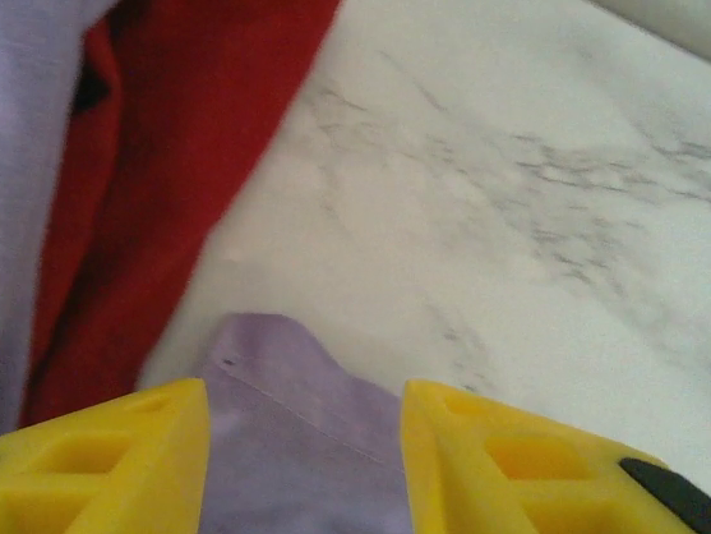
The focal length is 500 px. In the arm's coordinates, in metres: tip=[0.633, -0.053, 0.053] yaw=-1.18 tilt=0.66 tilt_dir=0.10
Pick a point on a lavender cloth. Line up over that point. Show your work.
Lavender cloth: at (306, 477)
Going straight down, the gripper lands at: (281, 383)
Gap right in the image ≈ 0.006 m
Gap up in the image ≈ -0.022 m
Image right, in the arm's axes = (cos(yaw), sin(yaw)) = (cos(-1.18), sin(-1.18)) = (0.381, -0.925)
Image up, in the arm's axes = (-sin(yaw), cos(yaw)) = (0.925, 0.381)
Move = gap right × image right + gap up × image up = 0.006 × (0.381, -0.925) + (-0.022) × (0.925, 0.381) = (-0.018, -0.014) m
Goal = tip + move = (0.633, -0.053) + (-0.018, -0.014) = (0.615, -0.067) m
Length of the move = √((-0.018)² + (-0.014)²) = 0.023 m
Lined up before the move (within 0.02 m)? 0.023 ≥ 0.02, so no
